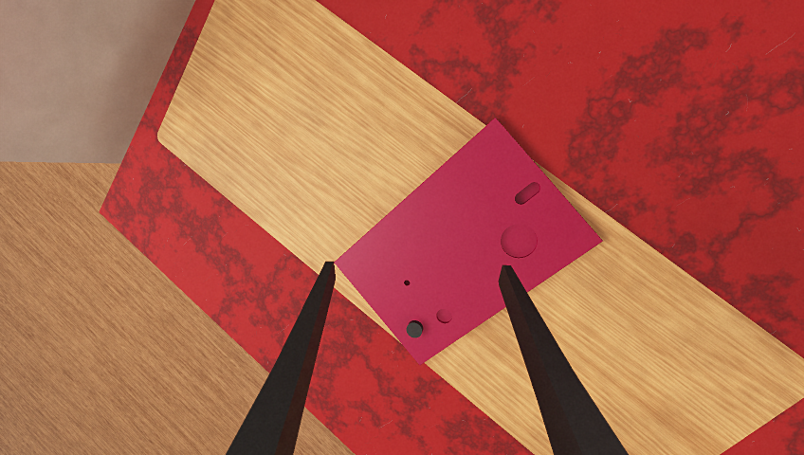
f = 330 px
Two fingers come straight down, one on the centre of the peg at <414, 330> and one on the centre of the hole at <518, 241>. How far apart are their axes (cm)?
14.0 centimeters
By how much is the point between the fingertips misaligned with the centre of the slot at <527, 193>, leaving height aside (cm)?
7.4 centimeters
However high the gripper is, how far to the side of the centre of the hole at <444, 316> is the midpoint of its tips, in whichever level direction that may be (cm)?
9.8 centimeters
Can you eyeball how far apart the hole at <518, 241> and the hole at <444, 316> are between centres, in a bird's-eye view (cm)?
10.7 centimeters
